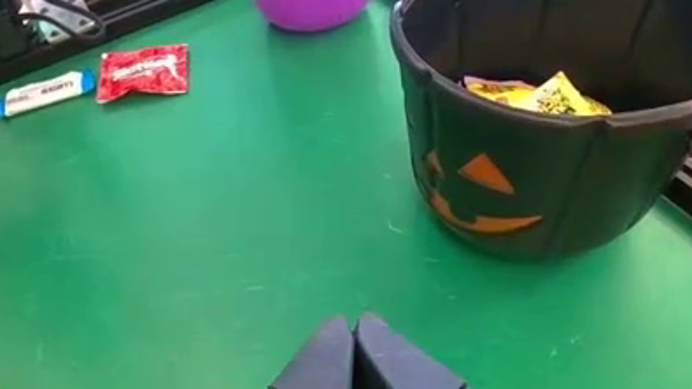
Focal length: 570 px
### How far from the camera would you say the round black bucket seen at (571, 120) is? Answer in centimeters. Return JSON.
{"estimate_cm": 25.6}

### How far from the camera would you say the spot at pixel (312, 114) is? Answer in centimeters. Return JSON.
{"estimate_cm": 48.3}

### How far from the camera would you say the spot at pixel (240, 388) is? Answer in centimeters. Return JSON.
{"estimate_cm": 32.3}

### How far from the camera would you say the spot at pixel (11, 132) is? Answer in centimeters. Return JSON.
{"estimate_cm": 49.8}

